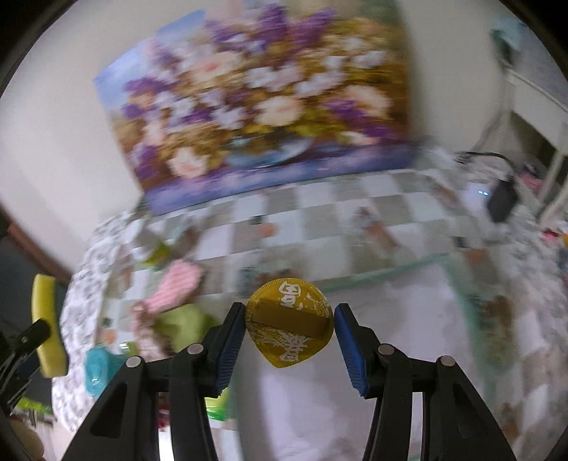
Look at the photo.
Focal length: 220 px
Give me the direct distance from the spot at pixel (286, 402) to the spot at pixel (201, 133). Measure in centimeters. 44.6 centimeters
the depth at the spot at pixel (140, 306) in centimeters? 24.8 centimeters
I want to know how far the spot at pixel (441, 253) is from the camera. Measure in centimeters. 26.7 centimeters
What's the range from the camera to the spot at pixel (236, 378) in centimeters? 23.9 centimeters
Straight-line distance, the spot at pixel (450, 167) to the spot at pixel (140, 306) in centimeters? 62.8 centimeters
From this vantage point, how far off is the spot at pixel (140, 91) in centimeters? 25.9 centimeters
